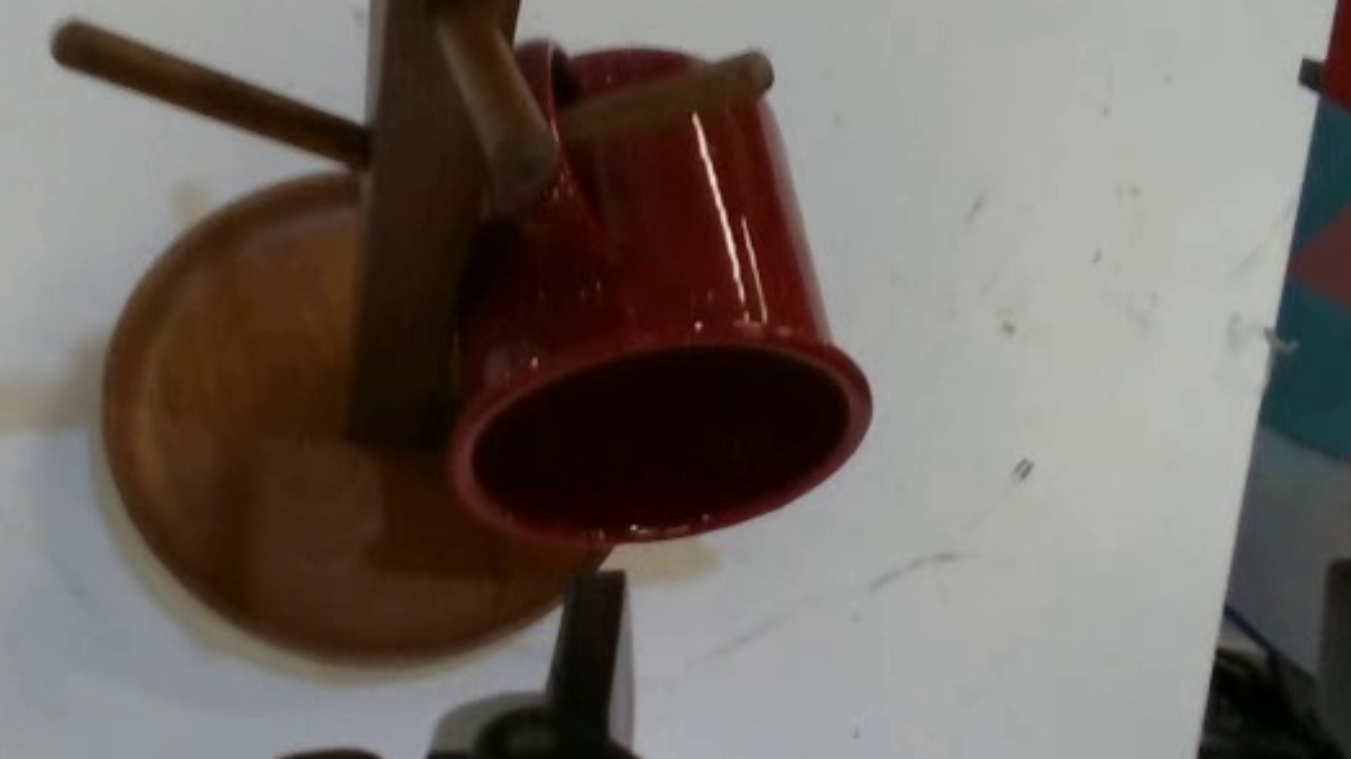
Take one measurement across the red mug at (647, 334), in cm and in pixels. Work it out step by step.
Actual span: about 8.3 cm
Edges: (460, 379), (816, 294)
Apparent span = sqrt((816 - 460)^2 + (379 - 294)^2) = 366 px
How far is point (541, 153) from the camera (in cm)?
21.4
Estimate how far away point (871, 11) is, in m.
0.566
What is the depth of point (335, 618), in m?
0.405
